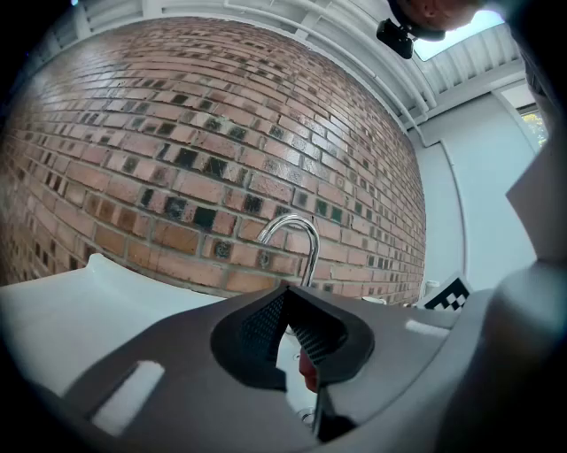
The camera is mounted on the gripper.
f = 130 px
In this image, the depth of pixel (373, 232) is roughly 20 inches.
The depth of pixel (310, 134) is 16 inches.
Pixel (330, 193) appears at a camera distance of 17 inches.
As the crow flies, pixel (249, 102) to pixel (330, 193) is 16 inches.
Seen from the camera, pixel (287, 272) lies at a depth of 14 inches.
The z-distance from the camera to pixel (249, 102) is 13 inches.
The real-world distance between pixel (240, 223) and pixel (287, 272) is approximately 7 inches.
